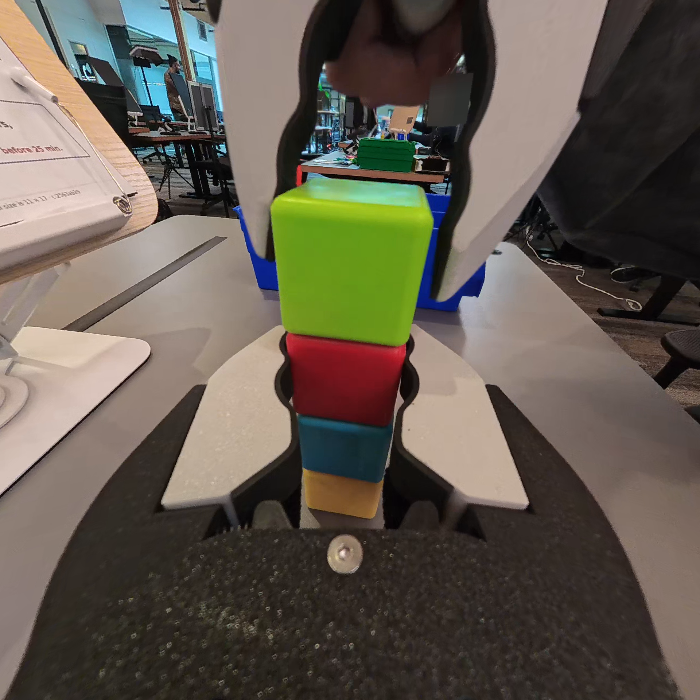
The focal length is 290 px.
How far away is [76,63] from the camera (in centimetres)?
494.4

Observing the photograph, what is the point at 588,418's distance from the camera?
0.800 feet

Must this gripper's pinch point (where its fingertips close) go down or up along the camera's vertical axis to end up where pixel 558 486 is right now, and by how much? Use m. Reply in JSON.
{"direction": "down", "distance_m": 0.039}

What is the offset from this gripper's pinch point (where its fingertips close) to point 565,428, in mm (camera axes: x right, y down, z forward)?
(173, 72, 91)

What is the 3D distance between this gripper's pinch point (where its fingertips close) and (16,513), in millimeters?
214

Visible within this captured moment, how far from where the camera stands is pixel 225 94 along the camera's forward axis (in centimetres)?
7.7

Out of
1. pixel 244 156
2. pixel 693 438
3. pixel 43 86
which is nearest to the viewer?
pixel 244 156

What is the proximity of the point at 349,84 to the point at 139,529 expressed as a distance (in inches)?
6.38

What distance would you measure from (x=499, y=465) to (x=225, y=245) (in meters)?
0.574

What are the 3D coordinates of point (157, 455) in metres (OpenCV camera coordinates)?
(-0.045, 0.025, 0.069)

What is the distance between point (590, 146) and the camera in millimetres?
176

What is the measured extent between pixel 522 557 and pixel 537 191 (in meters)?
0.258

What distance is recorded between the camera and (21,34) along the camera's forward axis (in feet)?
0.654

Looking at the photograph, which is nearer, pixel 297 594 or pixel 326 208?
pixel 297 594

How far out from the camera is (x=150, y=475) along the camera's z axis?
0.065 metres

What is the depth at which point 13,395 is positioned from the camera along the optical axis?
222 mm

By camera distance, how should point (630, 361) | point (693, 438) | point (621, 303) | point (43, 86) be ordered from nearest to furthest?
point (43, 86) < point (693, 438) < point (630, 361) < point (621, 303)

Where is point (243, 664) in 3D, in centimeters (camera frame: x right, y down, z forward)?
(-1.4, 4.1, 3.8)

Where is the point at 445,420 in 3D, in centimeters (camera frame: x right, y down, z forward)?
(2.6, 1.9, 7.9)

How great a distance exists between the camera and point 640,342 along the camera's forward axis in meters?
1.669

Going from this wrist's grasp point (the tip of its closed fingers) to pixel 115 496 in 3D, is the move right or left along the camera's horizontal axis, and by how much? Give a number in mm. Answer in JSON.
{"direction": "left", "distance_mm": 48}

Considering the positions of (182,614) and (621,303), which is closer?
(182,614)

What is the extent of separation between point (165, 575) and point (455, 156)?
0.376 ft

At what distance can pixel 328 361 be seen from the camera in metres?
0.103

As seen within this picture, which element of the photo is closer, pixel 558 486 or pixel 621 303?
pixel 558 486

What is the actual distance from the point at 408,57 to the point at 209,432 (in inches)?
5.95

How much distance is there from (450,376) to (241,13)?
0.109m
